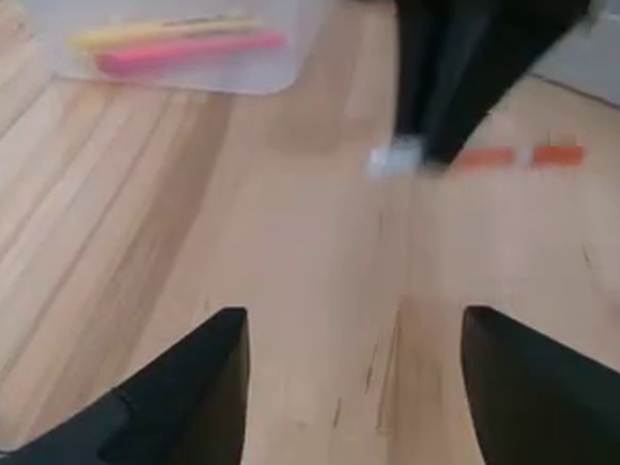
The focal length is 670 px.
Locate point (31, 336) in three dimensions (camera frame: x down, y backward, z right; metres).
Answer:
(0.046, -0.294, -0.123)

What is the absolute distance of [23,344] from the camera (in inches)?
11.44

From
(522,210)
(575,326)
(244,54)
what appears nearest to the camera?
(575,326)

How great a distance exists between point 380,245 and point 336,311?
0.157ft

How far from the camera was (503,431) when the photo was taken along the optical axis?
0.296 feet

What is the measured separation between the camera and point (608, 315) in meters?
0.297

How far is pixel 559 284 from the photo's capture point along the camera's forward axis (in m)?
0.311

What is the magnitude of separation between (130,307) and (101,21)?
218 millimetres

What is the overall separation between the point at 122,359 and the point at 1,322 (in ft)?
0.209

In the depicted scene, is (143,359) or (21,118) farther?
(21,118)

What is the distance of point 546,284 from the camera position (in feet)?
1.022

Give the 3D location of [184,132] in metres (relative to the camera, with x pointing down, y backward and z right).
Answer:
(-0.061, -0.409, -0.077)

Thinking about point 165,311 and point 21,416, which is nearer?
point 21,416

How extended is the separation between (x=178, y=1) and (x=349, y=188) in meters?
0.164

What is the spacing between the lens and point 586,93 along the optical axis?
430mm

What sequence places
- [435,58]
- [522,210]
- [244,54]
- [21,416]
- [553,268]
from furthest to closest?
[244,54] → [522,210] → [553,268] → [21,416] → [435,58]

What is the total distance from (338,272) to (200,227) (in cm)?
7.8

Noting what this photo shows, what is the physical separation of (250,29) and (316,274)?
0.179 meters

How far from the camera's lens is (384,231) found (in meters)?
0.340

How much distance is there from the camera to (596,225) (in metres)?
0.341

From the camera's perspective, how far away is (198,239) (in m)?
0.339

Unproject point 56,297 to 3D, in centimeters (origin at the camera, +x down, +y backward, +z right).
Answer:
(3.0, -31.1, -11.9)
